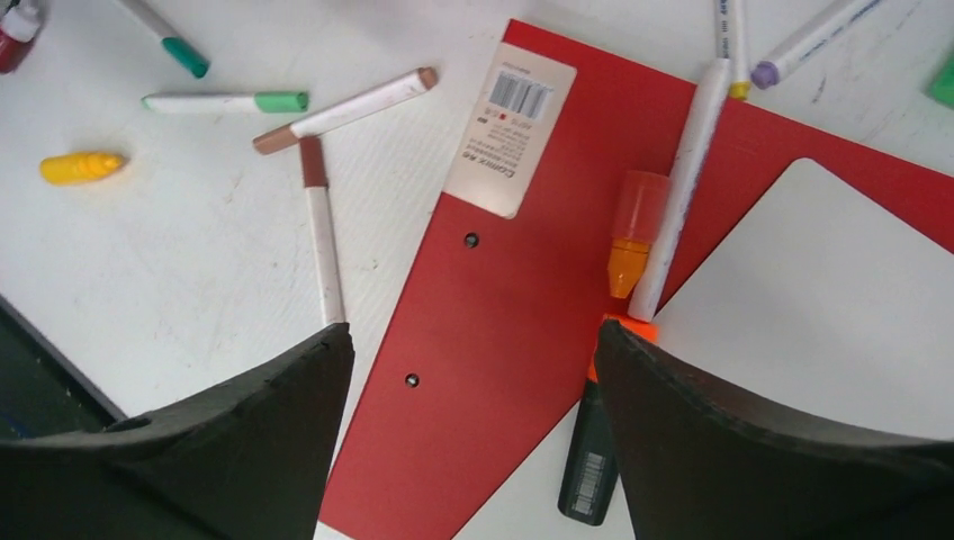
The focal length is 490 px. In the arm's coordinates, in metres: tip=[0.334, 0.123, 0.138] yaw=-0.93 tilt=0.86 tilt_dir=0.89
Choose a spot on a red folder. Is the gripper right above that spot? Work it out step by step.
Red folder: at (505, 304)
Going straight down, the gripper lands at: (533, 297)
Error right in the picture ≈ -0.015 m
Error up in the picture ≈ -0.004 m
Picture right, in the arm's axes = (cos(yaw), sin(yaw)) = (cos(-0.93), sin(-0.93)) = (0.598, -0.802)
Picture up, in the arm's axes = (-sin(yaw), cos(yaw)) = (0.802, 0.598)
Move = error right * picture right + error up * picture up = -0.015 * (0.598, -0.802) + (-0.004) * (0.802, 0.598) = (-0.012, 0.010) m
Goal = tip + move = (0.334, 0.123) + (-0.012, 0.010) = (0.322, 0.133) m
Length of the move = sqrt((-0.012)^2 + 0.010^2) = 0.016 m
Lined up (within 0.02 m)? 0.016 < 0.02, so yes
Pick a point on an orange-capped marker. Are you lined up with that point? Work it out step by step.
Orange-capped marker: at (640, 208)
Going straight down, the gripper lands at: (533, 297)
Error right in the picture ≈ 0.051 m
Error up in the picture ≈ 0.043 m
Picture right, in the arm's axes = (cos(yaw), sin(yaw)) = (cos(-0.93), sin(-0.93)) = (0.598, -0.802)
Picture up, in the arm's axes = (-sin(yaw), cos(yaw)) = (0.802, 0.598)
Move = error right * picture right + error up * picture up = 0.051 * (0.598, -0.802) + 0.043 * (0.802, 0.598) = (0.065, -0.015) m
Goal = tip + move = (0.334, 0.123) + (0.065, -0.015) = (0.399, 0.108) m
Length of the move = sqrt(0.065^2 + (-0.015)^2) = 0.067 m
Lined up (within 0.02 m)? 0.067 >= 0.02, so no
